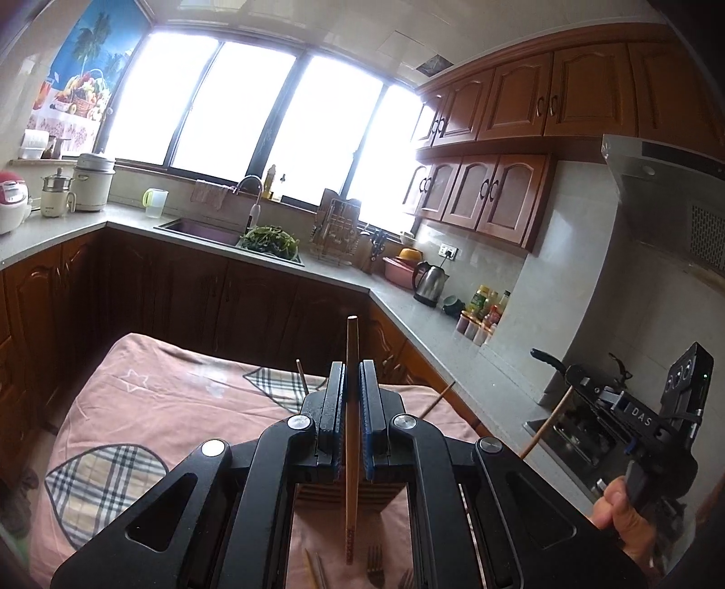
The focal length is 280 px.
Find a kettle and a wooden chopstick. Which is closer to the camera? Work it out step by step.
Kettle: pixel (429, 287), depth ≈ 156.7 cm
Wooden chopstick: pixel (449, 387), depth ≈ 75.8 cm
Compare the depths: 75.8 < 156.7
Closer: wooden chopstick
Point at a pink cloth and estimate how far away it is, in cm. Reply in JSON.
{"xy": [162, 397], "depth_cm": 37.9}
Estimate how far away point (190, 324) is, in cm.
126.6
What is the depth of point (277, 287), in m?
1.323
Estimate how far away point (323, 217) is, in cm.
162.9
